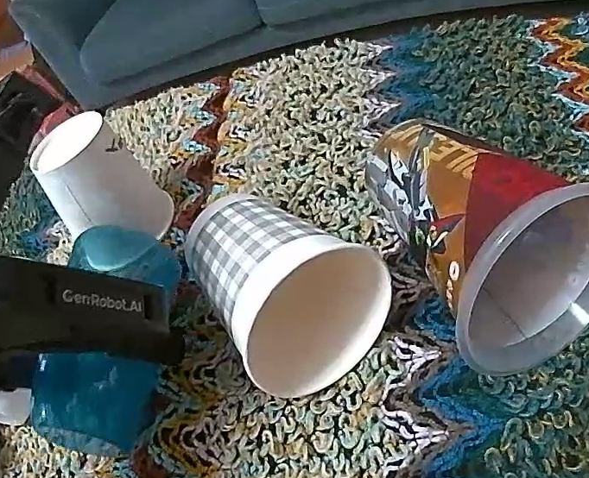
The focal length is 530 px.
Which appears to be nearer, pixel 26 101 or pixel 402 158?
pixel 26 101

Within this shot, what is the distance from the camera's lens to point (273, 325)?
0.20 metres

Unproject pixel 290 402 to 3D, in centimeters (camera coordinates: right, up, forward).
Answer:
(-0.2, -7.5, 23.7)

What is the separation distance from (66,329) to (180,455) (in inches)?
4.53

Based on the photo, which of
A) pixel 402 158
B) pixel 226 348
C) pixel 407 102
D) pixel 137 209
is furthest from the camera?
pixel 407 102

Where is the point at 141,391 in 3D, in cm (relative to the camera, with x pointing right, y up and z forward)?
(-7.3, -6.8, 23.7)

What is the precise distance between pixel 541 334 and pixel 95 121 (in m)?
0.27

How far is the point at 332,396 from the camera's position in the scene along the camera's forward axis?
0.23m

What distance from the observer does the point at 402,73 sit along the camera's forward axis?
379 millimetres

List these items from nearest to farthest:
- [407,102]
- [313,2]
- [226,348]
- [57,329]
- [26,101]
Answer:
[57,329]
[26,101]
[226,348]
[407,102]
[313,2]

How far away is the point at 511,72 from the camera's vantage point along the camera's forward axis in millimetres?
345

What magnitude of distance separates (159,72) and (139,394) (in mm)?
1522

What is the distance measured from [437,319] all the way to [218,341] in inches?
4.45

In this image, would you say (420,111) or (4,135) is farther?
(420,111)

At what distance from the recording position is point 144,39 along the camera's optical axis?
148.9 cm

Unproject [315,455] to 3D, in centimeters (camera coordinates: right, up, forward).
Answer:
(0.8, -9.2, 21.6)

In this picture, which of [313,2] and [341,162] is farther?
[313,2]

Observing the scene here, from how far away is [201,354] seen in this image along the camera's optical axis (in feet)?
0.89

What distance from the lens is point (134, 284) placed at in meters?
0.18

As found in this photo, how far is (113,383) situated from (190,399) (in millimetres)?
45

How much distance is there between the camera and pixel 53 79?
1904 millimetres

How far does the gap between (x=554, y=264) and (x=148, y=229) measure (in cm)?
23.7

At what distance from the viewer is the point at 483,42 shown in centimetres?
37.8
